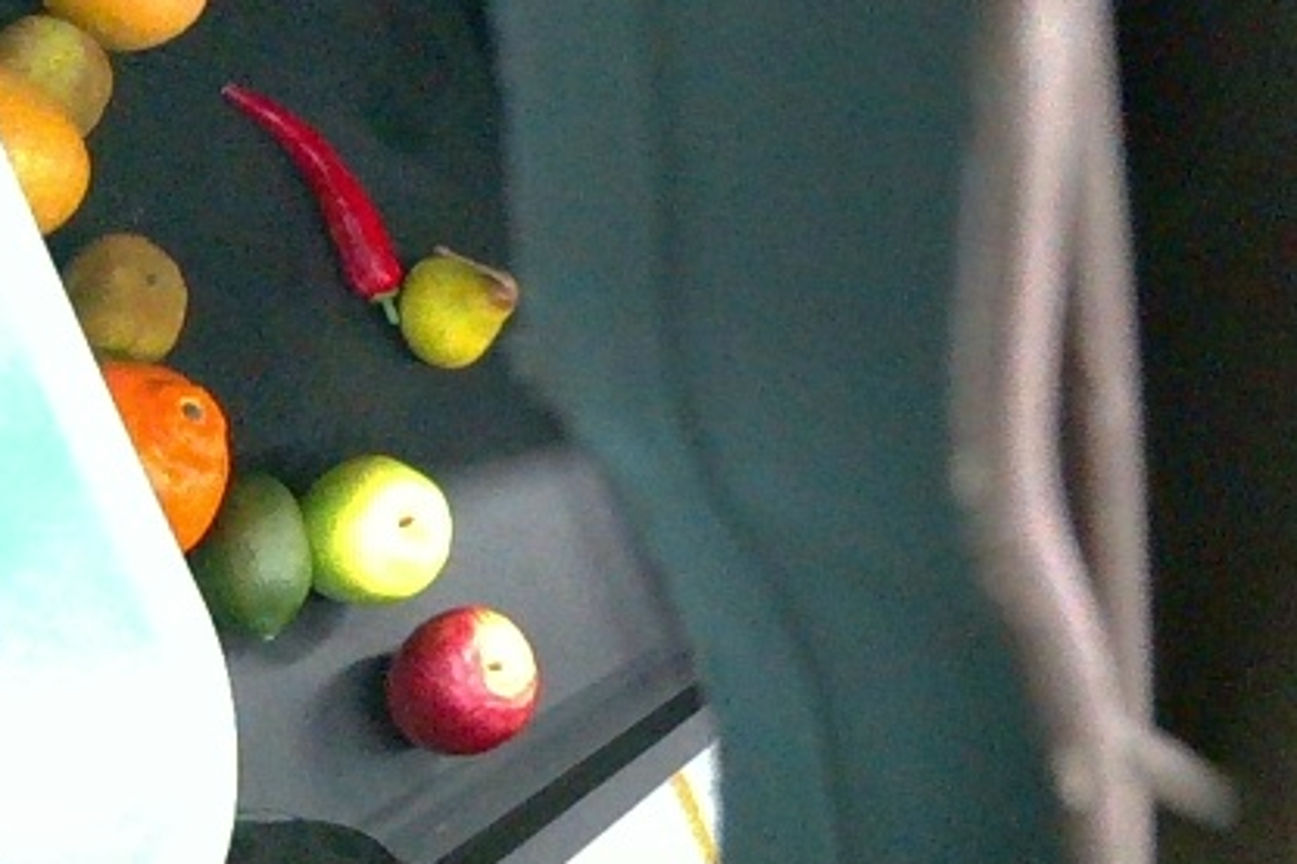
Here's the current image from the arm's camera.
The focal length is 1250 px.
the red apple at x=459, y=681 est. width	8.0cm.
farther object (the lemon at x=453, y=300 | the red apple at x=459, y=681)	The lemon.
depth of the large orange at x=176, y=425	52.4cm.
